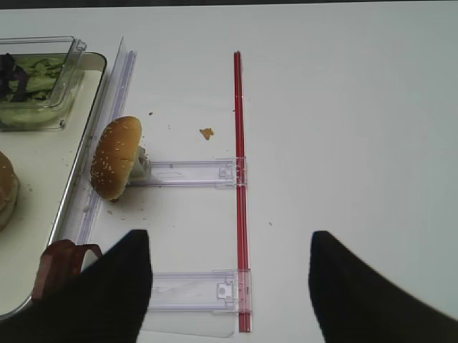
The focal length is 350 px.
- end effector tip to the crumb near column 207, row 133 distance: 33.4cm
